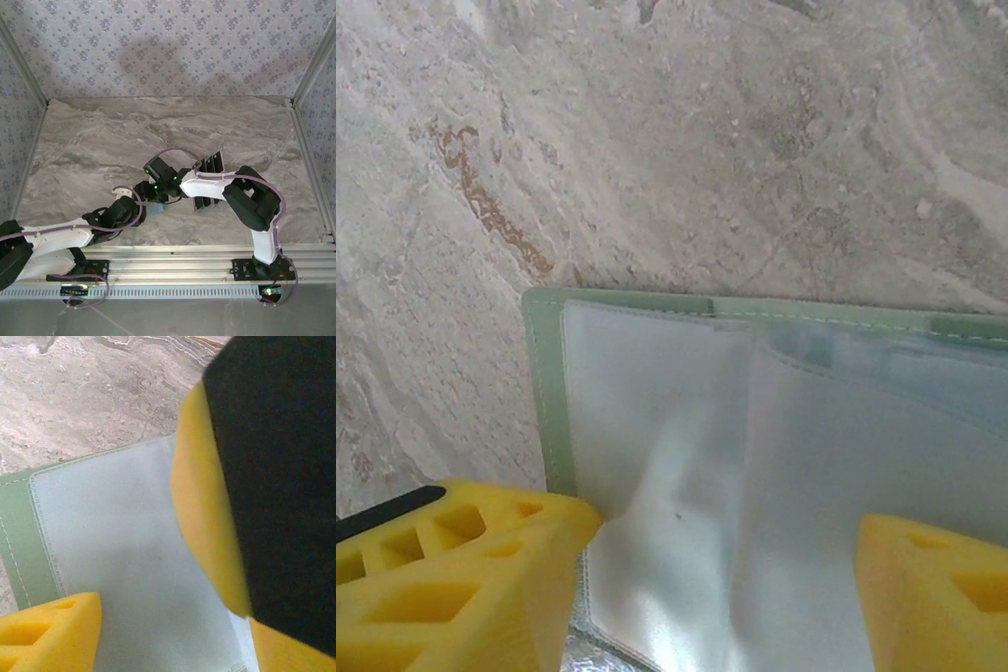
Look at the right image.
**how far r the fingers from the sage-green card holder seen at <546, 378>
(a) 2.3 in (b) 3.3 in**
b

